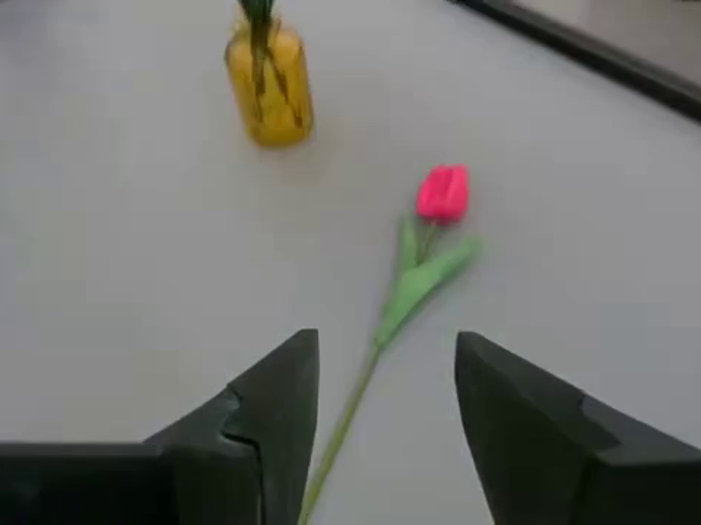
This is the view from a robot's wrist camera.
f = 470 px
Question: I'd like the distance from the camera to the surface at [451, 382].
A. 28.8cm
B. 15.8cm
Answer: A.

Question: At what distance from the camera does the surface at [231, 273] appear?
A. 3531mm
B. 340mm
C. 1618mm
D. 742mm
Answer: B.

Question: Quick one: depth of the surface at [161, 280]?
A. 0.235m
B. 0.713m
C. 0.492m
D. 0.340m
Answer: D.

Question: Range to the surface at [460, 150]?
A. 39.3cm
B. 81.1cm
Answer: A.

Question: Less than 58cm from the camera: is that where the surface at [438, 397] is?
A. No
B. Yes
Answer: B.

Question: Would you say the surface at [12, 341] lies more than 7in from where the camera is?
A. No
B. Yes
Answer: B.

